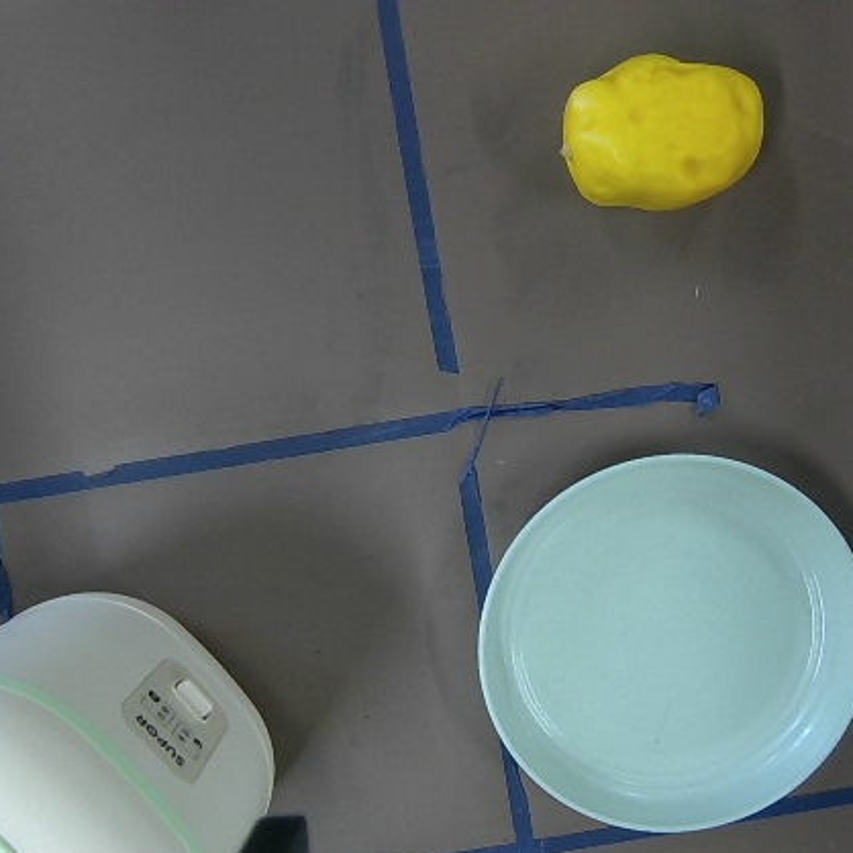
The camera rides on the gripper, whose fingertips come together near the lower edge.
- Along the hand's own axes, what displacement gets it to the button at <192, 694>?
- 15.8 cm left; 6.2 cm down; 25.6 cm forward
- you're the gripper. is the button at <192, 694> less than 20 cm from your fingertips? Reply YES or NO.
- NO
